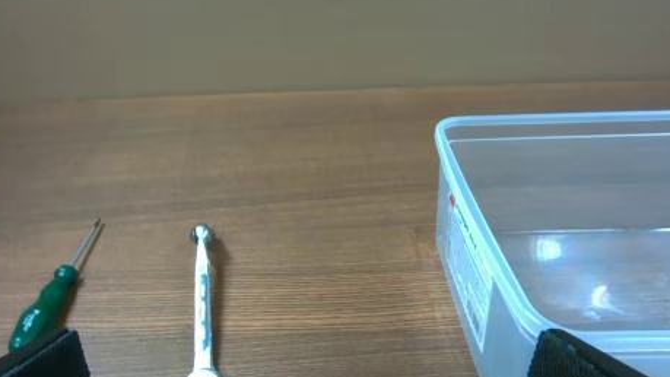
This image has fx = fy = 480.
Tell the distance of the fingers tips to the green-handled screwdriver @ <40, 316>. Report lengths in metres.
0.271 metres
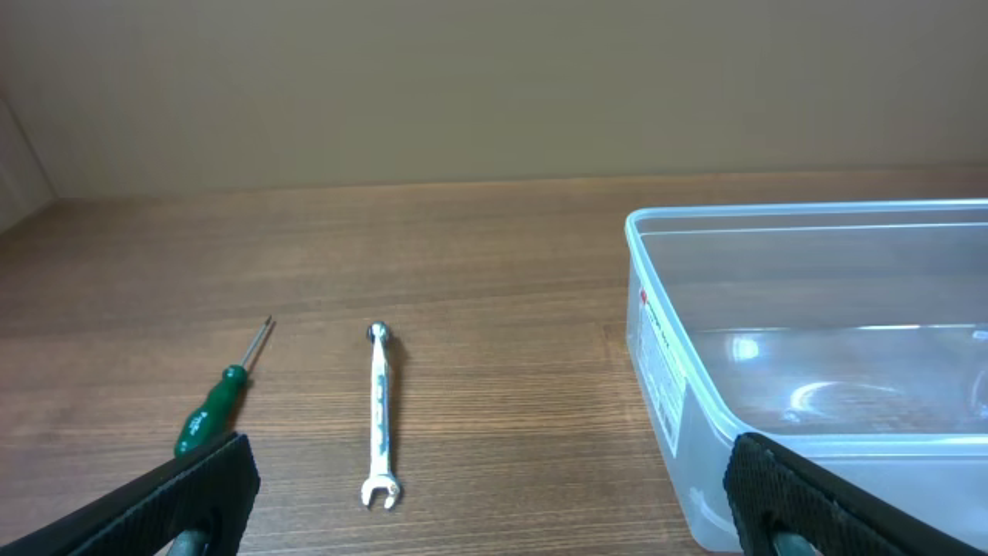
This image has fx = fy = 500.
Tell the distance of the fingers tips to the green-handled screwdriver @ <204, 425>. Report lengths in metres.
0.268 metres
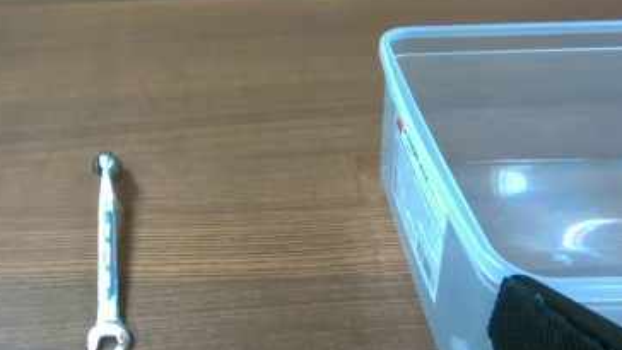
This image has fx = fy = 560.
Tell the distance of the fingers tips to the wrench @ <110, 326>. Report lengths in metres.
0.199 metres
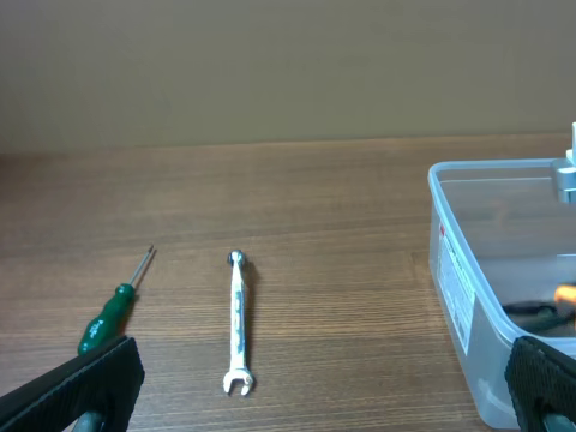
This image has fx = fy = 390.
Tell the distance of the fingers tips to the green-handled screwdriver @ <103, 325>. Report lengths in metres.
0.270 metres
